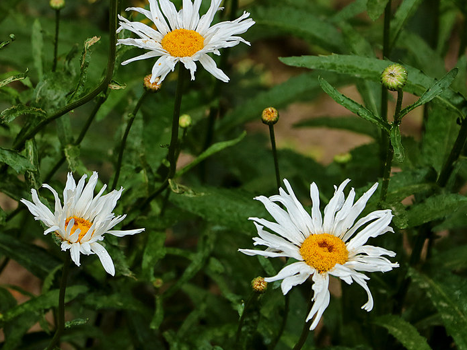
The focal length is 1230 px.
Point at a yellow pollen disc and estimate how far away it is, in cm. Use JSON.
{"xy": [324, 251], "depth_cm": 61.2}
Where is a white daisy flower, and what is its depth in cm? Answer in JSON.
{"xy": [324, 242], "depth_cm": 61.9}
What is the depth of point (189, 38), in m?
0.65
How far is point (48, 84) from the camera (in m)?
0.70
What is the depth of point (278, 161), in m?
0.91
